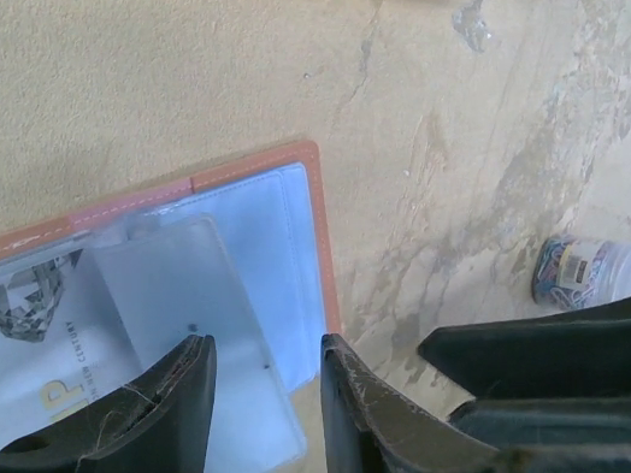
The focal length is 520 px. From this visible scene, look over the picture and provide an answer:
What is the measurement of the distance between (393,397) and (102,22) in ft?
0.438

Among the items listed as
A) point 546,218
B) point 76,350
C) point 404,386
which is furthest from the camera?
point 546,218

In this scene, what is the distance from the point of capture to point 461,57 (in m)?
0.276

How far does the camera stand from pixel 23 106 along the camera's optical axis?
0.462 ft

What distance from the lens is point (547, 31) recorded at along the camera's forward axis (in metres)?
0.333

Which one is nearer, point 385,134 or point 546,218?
point 385,134

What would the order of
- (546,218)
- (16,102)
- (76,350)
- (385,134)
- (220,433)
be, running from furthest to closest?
(546,218) → (385,134) → (220,433) → (76,350) → (16,102)

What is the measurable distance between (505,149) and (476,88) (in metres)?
0.053

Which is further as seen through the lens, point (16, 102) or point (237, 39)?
point (237, 39)

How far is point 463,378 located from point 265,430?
0.077 m

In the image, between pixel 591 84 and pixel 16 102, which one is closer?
pixel 16 102

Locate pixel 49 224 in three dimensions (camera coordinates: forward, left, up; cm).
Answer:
(15.1, 7.9, 0.4)

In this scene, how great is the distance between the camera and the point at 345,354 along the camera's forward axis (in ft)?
0.398

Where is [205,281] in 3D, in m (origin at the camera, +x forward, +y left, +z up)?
(0.170, 0.037, -0.015)

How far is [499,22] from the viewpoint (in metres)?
0.295

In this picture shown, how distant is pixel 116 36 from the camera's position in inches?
6.10

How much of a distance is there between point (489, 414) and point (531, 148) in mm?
255

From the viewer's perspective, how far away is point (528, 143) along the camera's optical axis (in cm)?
34.3

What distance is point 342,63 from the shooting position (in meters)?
0.220

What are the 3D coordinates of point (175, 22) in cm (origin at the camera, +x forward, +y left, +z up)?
(16.7, 4.5, 6.9)

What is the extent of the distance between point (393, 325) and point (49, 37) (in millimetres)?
207

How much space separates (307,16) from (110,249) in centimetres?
11.7

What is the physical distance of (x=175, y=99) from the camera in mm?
171
